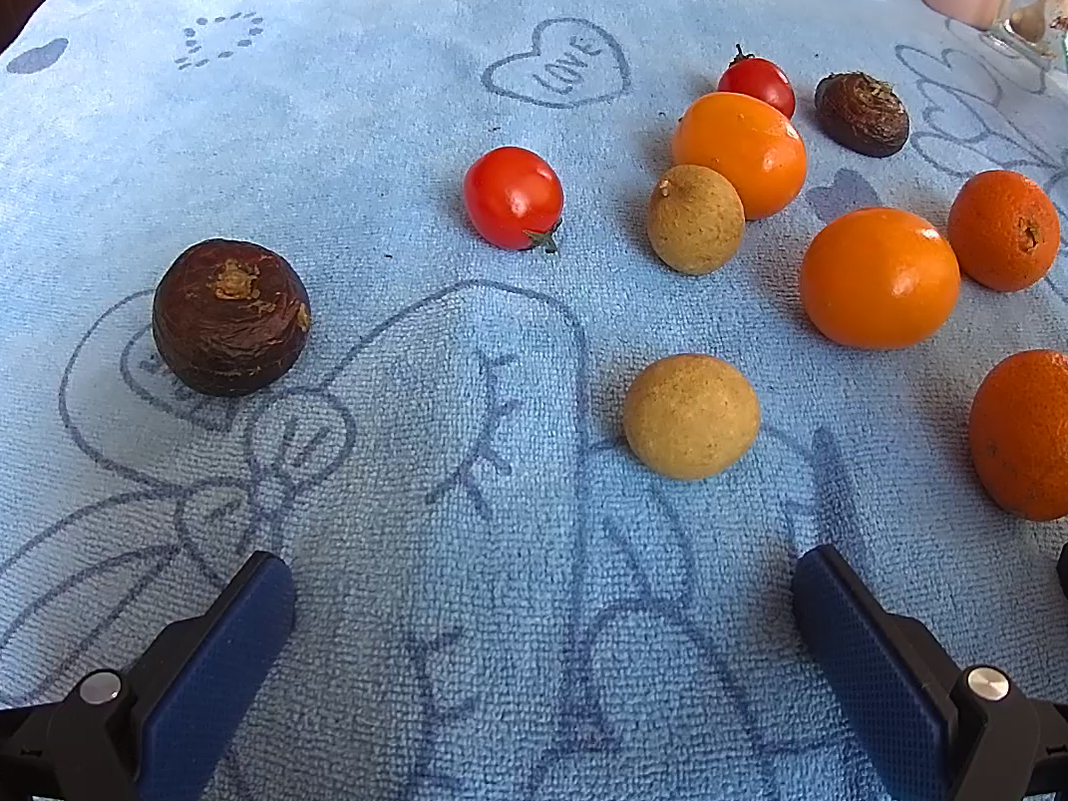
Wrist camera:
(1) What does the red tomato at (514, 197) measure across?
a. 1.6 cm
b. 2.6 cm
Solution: b. 2.6 cm
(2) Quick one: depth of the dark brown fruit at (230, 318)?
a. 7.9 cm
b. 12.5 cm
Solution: b. 12.5 cm
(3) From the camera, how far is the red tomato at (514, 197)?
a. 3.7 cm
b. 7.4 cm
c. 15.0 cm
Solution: c. 15.0 cm
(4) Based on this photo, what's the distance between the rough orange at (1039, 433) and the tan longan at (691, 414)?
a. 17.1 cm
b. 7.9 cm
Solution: b. 7.9 cm
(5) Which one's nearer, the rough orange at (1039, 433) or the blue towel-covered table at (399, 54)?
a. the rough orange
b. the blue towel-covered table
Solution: a. the rough orange
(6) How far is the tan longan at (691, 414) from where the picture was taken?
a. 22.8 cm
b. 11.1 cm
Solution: b. 11.1 cm
